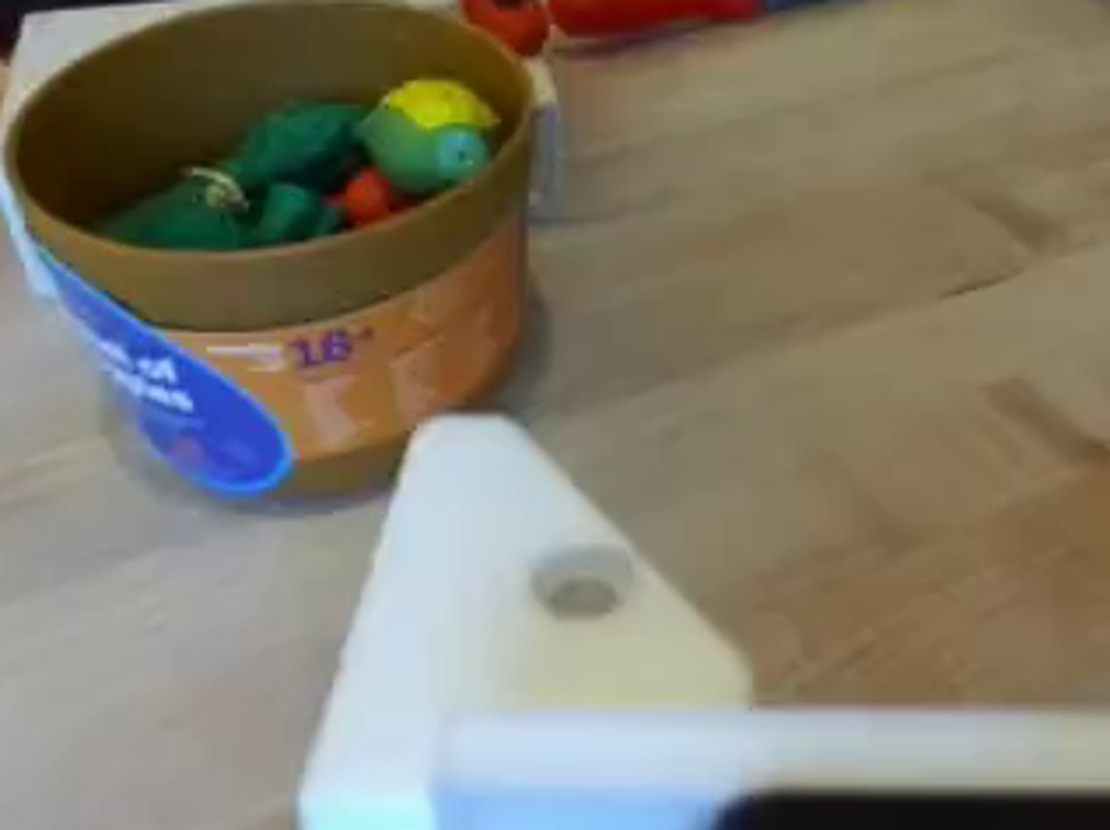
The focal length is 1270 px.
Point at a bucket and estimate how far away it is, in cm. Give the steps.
Pixel: (281, 351)
Endpoints: (43, 248), (523, 248)
Apparent size = 523 − 43 = 480 px
True size ≈ 12.0 cm
Depth = focal length × true size ÷ apparent size = 1270 × 12.0 ÷ 480 = 31.8 cm
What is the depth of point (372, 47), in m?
0.416
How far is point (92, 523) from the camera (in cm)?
36.4
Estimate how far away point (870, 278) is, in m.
0.468
